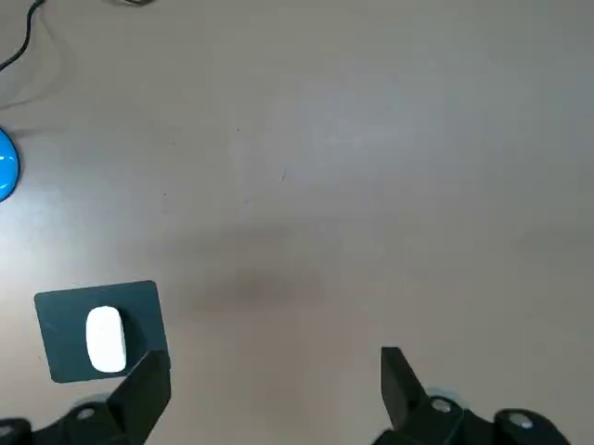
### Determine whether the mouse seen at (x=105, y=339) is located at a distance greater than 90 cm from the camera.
No

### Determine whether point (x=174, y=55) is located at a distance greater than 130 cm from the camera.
No

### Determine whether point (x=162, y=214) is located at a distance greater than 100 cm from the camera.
No

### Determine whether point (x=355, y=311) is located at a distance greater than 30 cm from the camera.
Yes

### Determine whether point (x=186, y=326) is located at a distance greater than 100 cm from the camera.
No

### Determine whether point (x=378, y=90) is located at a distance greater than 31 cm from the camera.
Yes

